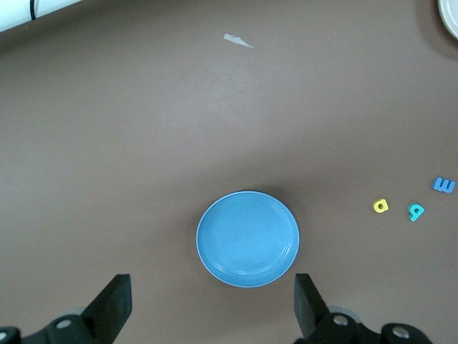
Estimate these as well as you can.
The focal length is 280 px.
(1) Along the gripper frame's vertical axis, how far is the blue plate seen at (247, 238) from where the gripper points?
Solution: down by 0.095 m
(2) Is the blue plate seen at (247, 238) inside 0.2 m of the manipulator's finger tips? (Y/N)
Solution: N
